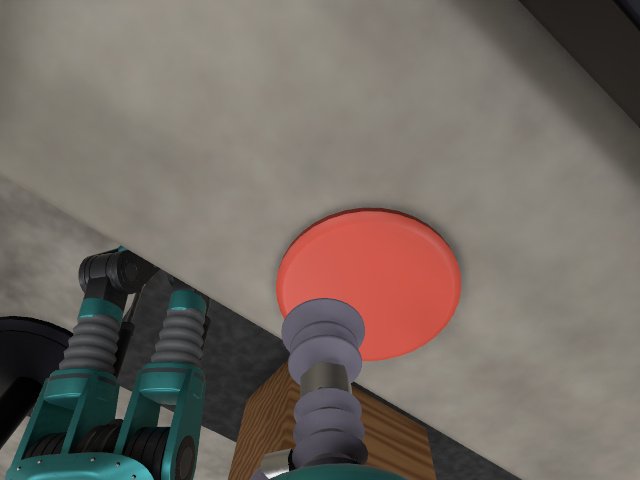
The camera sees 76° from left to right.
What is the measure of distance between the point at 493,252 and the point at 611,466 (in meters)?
0.24

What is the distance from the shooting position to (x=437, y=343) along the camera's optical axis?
27.2 cm

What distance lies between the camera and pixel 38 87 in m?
0.20

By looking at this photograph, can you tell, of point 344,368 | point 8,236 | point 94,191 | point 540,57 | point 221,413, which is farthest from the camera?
point 221,413

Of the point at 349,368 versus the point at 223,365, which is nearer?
the point at 349,368

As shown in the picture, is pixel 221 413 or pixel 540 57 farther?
pixel 221 413

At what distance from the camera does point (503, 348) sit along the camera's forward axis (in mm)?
272

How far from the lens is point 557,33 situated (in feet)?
0.56

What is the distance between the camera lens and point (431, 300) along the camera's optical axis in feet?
0.80

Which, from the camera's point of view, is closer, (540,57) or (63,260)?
(540,57)

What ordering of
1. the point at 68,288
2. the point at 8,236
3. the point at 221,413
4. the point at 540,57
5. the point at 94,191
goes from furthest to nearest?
the point at 221,413, the point at 68,288, the point at 8,236, the point at 94,191, the point at 540,57

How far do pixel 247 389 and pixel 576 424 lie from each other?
1.54 meters

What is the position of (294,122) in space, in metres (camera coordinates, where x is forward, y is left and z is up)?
(0.205, 0.013, 0.059)

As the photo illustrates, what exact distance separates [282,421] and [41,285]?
998mm

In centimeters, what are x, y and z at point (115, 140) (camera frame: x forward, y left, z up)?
(21.3, 10.7, 5.2)

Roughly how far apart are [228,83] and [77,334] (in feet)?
2.52

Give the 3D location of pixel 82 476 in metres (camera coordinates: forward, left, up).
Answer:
(0.582, 0.339, -0.338)

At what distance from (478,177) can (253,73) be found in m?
0.13

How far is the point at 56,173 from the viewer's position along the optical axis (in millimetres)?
224

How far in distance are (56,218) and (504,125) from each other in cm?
148.9

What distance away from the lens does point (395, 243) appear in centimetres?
22.7

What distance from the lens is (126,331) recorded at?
908 millimetres

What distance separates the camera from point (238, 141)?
21.1cm
